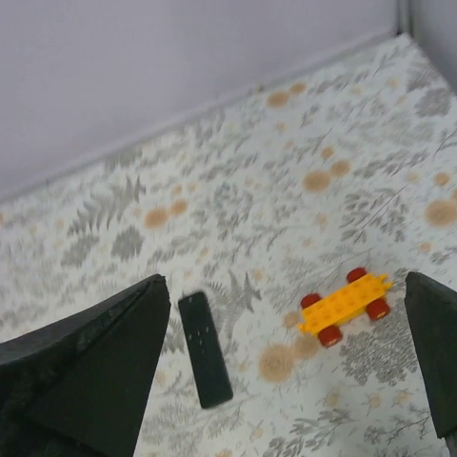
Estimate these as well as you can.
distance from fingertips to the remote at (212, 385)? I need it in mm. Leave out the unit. 391
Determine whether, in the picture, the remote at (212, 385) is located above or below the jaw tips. below
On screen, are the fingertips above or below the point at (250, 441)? above
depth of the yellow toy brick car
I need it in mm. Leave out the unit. 472
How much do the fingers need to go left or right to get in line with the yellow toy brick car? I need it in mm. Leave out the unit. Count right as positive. 82
